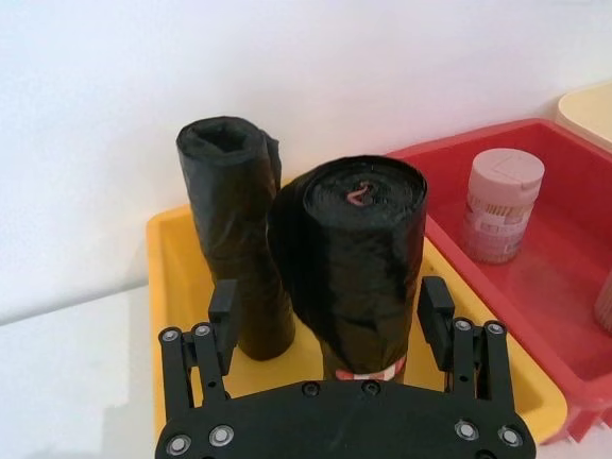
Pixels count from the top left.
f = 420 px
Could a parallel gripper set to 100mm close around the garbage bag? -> yes
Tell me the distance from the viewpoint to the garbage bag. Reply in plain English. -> The depth of the garbage bag is 145mm.
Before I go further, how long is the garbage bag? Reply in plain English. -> The maximum extent of the garbage bag is roughly 86mm.
